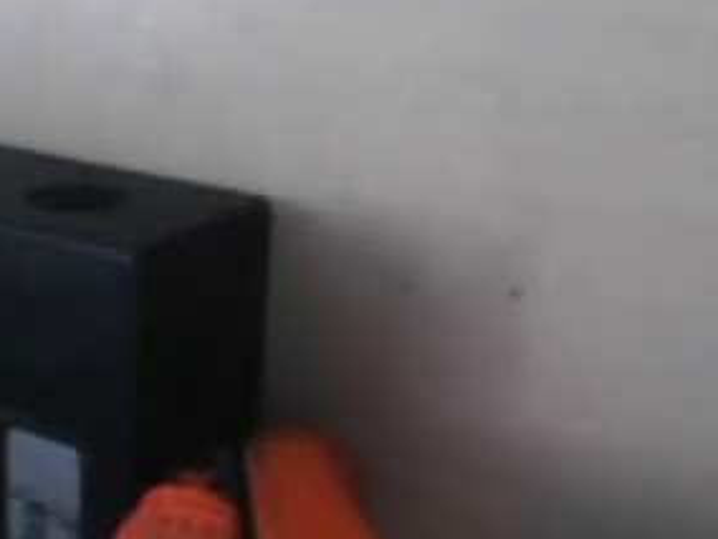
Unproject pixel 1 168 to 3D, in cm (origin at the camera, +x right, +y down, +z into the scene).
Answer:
(-3.6, -1.0, 12.4)

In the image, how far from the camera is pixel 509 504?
0.394ft

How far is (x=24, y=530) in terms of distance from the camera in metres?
0.11

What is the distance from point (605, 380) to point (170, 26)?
5.4 cm

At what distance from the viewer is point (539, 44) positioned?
0.11 meters

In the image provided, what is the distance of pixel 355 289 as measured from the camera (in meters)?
0.12

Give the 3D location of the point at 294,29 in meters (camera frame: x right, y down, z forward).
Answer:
(-0.006, -0.023, 0.118)

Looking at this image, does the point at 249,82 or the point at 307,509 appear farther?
the point at 249,82

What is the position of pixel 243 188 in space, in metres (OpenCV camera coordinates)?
(-0.012, -0.008, 0.124)

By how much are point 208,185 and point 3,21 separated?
0.03 m

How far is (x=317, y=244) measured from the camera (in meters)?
0.12

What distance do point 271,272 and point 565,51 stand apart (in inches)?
1.45

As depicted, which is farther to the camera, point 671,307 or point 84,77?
point 84,77

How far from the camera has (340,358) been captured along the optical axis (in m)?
0.12

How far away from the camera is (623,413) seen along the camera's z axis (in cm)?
11.3

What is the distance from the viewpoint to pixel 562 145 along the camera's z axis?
0.358ft

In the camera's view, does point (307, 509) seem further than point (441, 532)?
No

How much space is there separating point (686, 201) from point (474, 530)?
0.04 meters

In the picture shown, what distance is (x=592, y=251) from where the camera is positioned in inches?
4.35
